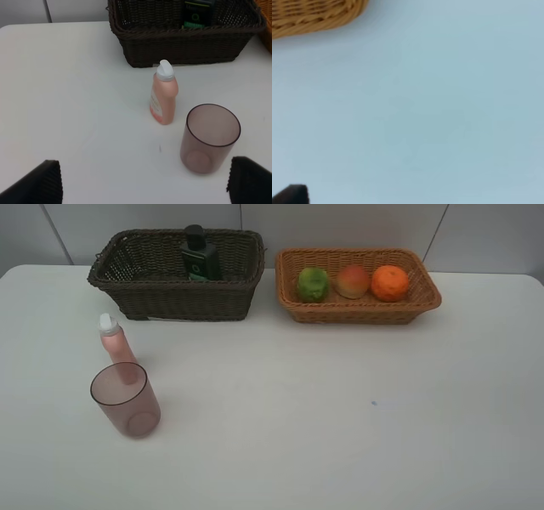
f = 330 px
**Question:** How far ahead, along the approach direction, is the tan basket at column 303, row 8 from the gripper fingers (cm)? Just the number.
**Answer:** 28.6

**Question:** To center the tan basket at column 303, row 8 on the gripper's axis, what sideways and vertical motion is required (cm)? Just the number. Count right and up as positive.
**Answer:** -13.5, 4.1

